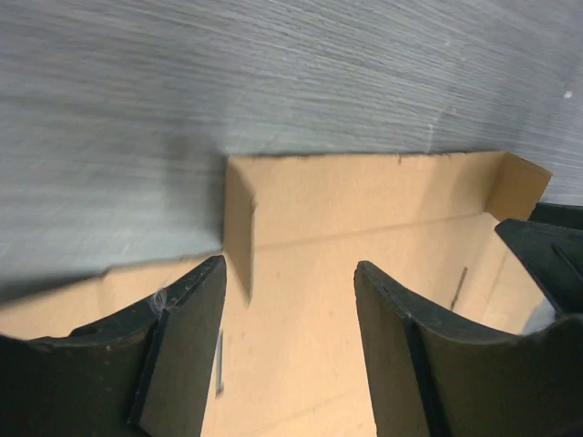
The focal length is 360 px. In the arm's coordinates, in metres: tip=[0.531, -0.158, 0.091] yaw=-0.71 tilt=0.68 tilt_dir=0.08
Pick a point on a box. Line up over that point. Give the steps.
Box: at (420, 216)
Going straight down, the gripper lands at: (237, 214)
Offset right in the picture ≈ 0.163 m
Offset up in the picture ≈ -0.039 m
Picture right, in the arm's axes = (cos(yaw), sin(yaw)) = (cos(-0.71), sin(-0.71)) = (0.758, -0.652)
Picture up, in the arm's axes = (-sin(yaw), cos(yaw)) = (0.652, 0.758)
Move = offset right × picture right + offset up × picture up = 0.163 × (0.758, -0.652) + (-0.039) × (0.652, 0.758) = (0.098, -0.136) m
Goal = tip + move = (0.531, -0.158) + (0.098, -0.136) = (0.629, -0.294) m
Length of the move = √(0.098² + (-0.136)²) = 0.168 m
Lined up before the move (within 0.02 m)? 0.168 ≥ 0.02, so no
